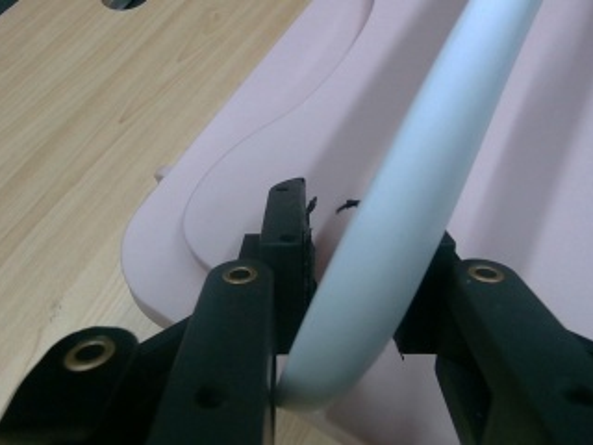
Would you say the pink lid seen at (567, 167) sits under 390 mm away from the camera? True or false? true
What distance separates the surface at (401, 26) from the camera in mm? approximately 207 mm
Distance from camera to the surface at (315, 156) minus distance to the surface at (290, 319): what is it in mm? approximately 92 mm
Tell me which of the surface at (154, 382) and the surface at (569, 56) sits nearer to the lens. the surface at (154, 382)
